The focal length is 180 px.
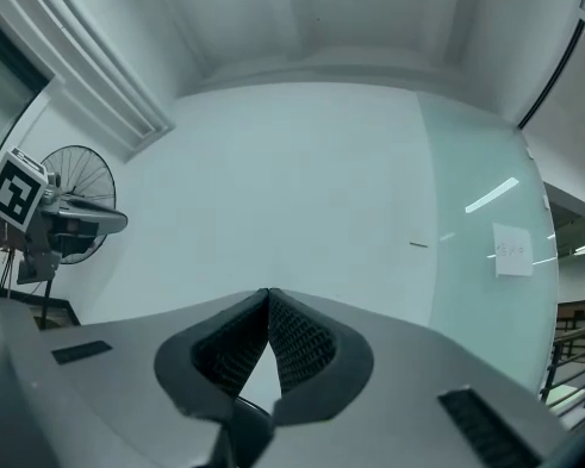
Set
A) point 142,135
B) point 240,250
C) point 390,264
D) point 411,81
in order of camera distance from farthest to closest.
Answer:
1. point 142,135
2. point 411,81
3. point 240,250
4. point 390,264

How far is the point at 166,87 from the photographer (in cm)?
126.3

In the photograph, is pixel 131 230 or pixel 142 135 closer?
pixel 131 230

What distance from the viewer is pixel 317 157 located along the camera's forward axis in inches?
35.20

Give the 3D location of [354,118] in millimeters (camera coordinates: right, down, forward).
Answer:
(389, -673, 924)

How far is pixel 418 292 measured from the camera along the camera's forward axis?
2.174 feet

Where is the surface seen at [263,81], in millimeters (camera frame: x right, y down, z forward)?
(-246, -1473, 1357)

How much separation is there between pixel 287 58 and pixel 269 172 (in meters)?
1.609

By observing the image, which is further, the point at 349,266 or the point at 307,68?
the point at 307,68

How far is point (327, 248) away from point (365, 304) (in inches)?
10.70

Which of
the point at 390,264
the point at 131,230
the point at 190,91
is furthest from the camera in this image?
the point at 190,91

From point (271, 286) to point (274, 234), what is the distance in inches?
9.14

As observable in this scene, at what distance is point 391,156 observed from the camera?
2.716ft

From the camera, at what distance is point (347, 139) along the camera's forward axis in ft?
2.933

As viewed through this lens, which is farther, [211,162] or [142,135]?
[142,135]

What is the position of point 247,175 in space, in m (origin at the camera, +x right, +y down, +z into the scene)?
(-0.249, -0.322, 0.938)

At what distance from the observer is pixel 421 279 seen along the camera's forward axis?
0.673m

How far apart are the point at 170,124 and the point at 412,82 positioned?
2219 mm

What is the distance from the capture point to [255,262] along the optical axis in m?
0.803

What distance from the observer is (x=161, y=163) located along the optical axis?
3.657 ft

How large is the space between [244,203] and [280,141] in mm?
435

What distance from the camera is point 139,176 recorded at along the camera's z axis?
112.8cm

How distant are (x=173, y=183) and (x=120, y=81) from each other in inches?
38.33
